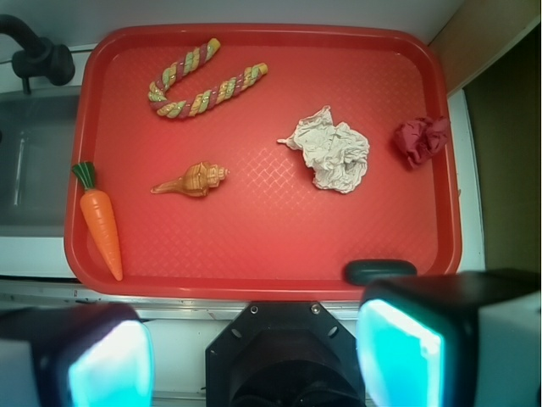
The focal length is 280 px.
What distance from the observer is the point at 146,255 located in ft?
0.94

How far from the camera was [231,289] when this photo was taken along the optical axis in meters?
0.27

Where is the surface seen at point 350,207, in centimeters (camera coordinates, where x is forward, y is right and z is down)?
(29.0, 9.7, 0.0)

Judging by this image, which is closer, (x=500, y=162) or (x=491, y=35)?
(x=491, y=35)

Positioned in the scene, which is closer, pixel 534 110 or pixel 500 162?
pixel 534 110

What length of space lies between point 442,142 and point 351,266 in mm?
157

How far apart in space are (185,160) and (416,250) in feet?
0.86

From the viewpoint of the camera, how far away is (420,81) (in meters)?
0.31

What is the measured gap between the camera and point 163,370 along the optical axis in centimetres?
27.8

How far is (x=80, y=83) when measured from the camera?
0.31 m

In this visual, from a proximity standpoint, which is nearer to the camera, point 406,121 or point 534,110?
point 534,110

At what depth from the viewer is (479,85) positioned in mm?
289

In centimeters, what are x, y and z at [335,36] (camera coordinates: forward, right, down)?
(30.4, 8.8, -19.2)

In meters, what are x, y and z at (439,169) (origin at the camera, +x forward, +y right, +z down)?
(0.288, 0.194, -0.041)

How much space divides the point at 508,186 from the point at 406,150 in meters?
0.11

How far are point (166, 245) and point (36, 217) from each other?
0.16 m

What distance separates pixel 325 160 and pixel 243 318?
6.71 inches

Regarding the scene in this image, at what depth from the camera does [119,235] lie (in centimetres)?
28.9

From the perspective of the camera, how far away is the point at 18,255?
293mm

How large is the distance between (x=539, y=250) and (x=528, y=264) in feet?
0.06

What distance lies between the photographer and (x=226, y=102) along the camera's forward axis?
303 millimetres
